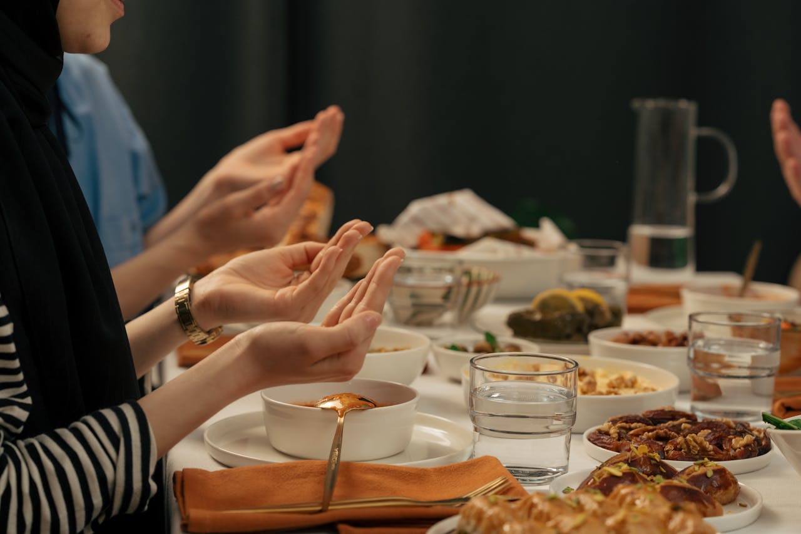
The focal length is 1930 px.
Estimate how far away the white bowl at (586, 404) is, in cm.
174.9
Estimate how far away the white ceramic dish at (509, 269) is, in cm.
245.6
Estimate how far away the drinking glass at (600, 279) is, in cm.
227.8
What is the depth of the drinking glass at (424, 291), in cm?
217.9
